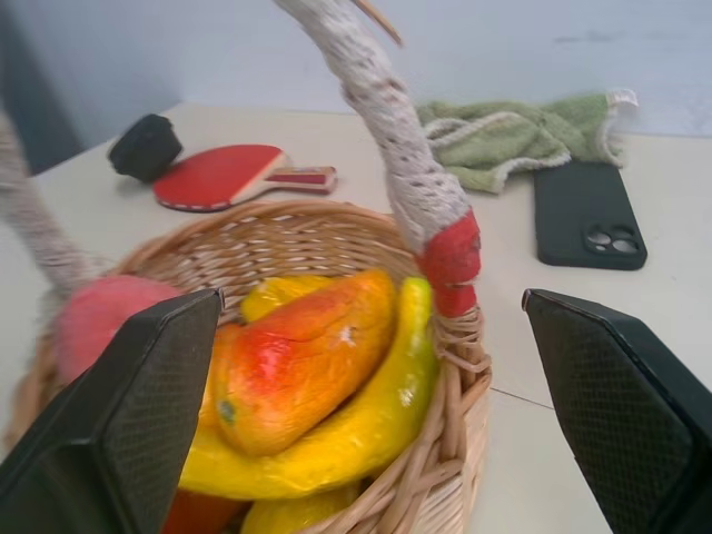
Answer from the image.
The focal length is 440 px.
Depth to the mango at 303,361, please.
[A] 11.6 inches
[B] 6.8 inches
[B] 6.8 inches
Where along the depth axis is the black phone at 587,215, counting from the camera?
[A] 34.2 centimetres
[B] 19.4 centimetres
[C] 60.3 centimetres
[A] 34.2 centimetres
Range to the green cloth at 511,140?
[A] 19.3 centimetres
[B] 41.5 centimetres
[B] 41.5 centimetres
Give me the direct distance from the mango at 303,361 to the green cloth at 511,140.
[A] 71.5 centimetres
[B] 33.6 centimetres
[B] 33.6 centimetres
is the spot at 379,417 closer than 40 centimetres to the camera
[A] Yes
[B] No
[A] Yes
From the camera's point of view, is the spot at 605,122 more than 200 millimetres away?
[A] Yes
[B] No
[A] Yes
